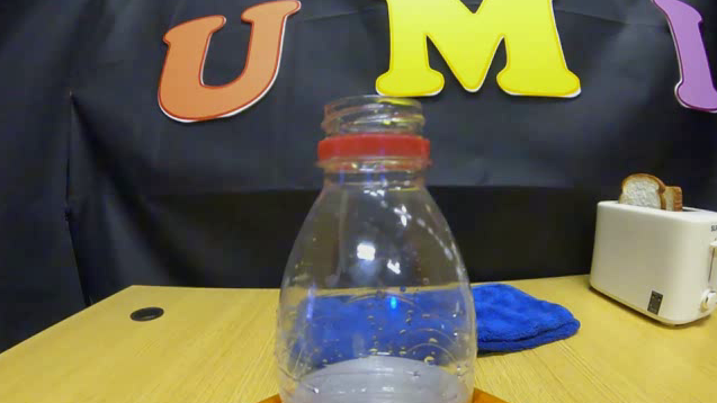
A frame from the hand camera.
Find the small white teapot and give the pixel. I can't spot any small white teapot.
Depth of the spot at (176,384) from the viewer? Tell me briefly. Looks like 0.259 m.
Find the real distance, not the image one, between the spot at (638,351) and the white toaster near (661,260). Answer in a sentence. I get 0.127 m.
Between the spot at (599,48) and the spot at (501,359), which is further from where the shot was taken? Tell me briefly. the spot at (599,48)
Point to the folded blue cloth, then give the depth in metres. (526,316), 0.328 m
